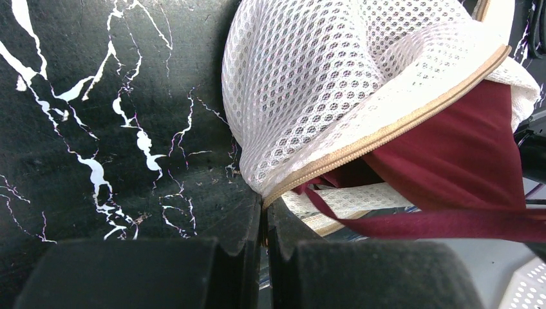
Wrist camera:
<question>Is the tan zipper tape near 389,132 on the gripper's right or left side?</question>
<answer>right</answer>
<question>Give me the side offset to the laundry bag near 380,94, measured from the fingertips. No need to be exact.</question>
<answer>right by 0.04 metres</answer>
